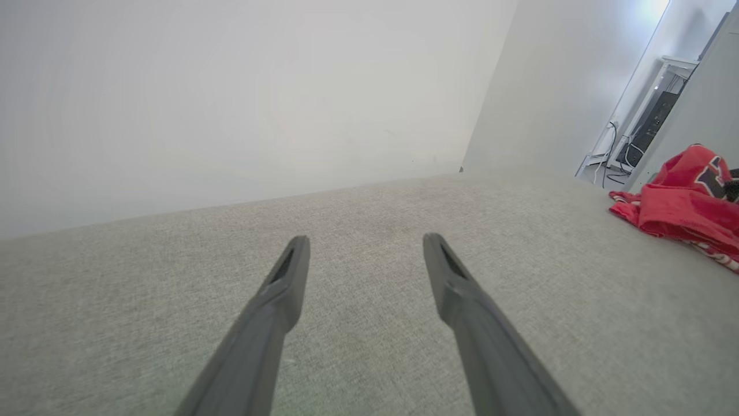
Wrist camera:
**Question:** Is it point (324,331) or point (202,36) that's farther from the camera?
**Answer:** Point (202,36)

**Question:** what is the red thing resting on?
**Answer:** The red cloth is lying on the grey carpet-like surface.

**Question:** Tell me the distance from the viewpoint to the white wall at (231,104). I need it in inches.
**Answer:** Approximately 14.3 in

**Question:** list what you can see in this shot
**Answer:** Two grey gripper fingers, a grey carpet-like surface, pale walls, a bunched red cloth, and some cables by a dark item in a white frame.

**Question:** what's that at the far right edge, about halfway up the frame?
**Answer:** It's a crumpled piece of red fabric with some black and white on it.

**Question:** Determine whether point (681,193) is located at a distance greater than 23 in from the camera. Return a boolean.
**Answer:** False

